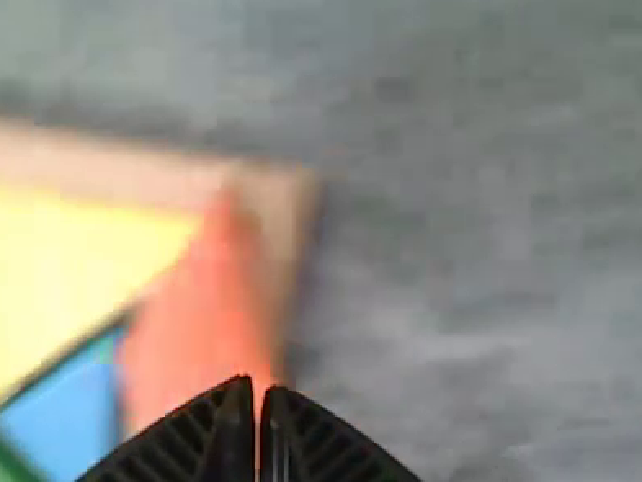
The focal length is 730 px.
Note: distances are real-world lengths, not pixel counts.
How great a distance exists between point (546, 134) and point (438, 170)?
0.066ft

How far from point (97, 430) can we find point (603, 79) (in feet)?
0.382

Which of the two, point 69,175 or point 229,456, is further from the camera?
point 69,175

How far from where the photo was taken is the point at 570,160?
0.136 meters

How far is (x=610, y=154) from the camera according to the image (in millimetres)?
136

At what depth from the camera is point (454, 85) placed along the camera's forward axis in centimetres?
13.3

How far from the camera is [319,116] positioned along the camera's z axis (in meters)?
0.135

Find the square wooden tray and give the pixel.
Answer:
(286,196)

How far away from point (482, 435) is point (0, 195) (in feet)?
0.351

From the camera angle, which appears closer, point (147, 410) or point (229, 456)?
point (229, 456)

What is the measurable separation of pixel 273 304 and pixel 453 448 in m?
0.053

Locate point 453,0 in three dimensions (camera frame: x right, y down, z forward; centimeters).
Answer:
(2.3, -4.1, 12.9)

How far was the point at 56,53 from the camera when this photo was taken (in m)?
0.134

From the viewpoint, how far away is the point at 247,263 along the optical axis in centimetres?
13.5

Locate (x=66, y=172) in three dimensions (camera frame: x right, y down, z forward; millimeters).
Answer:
(-45, -12, 132)

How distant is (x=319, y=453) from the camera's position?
10.8cm

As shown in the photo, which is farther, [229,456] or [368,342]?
[368,342]

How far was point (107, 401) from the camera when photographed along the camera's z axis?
0.474 feet
